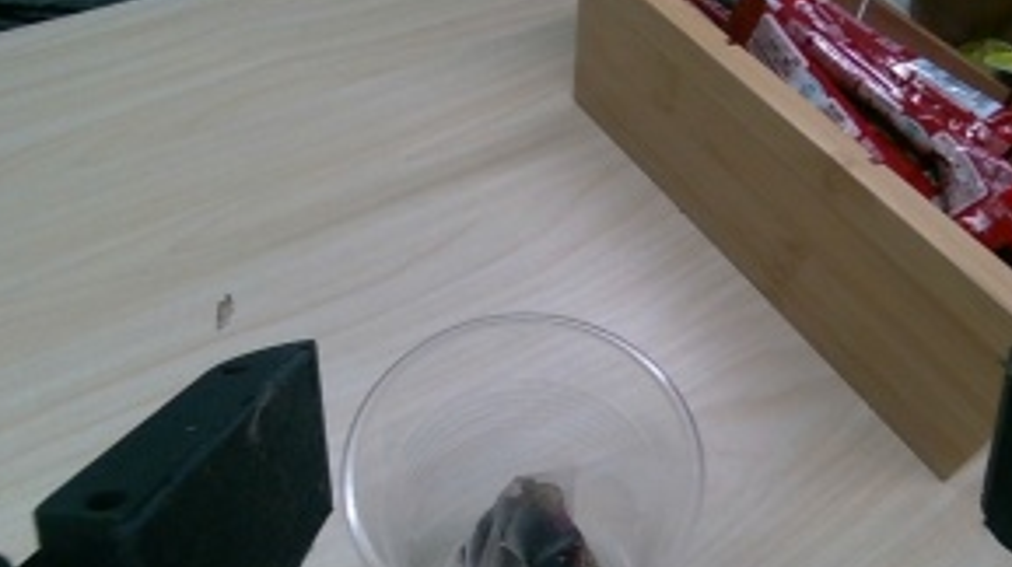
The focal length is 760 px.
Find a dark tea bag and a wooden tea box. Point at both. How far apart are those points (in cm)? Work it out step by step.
Dark tea bag: at (530, 558), depth ≈ 20.5 cm
Wooden tea box: at (824, 250), depth ≈ 25.7 cm
Offset in the image plane ≈ 13.1 cm
Depth offset = 25.7 - 20.5 = 5.2 cm
Distance = sqrt(offset in the image plane^2 + depth offset^2) = sqrt(13.1^2 + 5.2^2) = 14.1 cm
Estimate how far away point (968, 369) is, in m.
0.23
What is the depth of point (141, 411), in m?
0.26
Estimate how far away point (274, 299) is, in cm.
28.5
